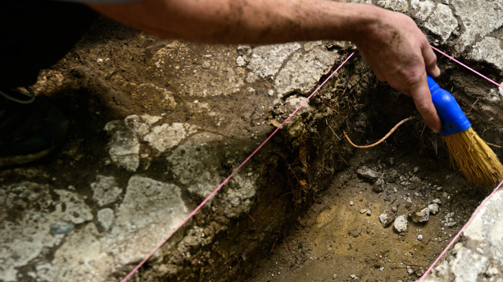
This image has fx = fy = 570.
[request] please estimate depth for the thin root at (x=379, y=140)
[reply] 1.008 m
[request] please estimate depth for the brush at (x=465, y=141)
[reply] 0.914 m
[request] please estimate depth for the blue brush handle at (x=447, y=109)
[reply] 0.883 m
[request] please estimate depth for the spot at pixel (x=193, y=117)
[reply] 0.902 m
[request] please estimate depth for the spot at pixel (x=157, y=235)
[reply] 0.800 m
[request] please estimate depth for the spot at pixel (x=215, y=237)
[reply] 0.852 m
